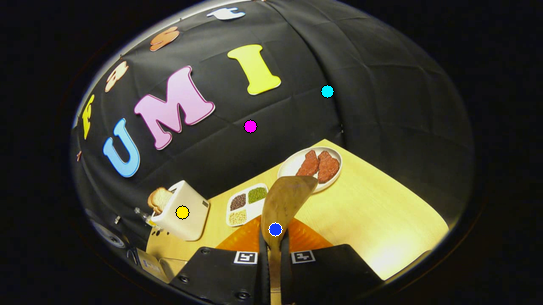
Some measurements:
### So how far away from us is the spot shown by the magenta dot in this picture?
592 mm

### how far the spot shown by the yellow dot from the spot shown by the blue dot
412 mm

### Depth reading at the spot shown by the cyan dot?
644 mm

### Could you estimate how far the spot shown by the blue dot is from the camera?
89 mm

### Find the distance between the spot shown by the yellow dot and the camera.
336 mm

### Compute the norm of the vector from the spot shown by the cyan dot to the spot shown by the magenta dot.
490 mm

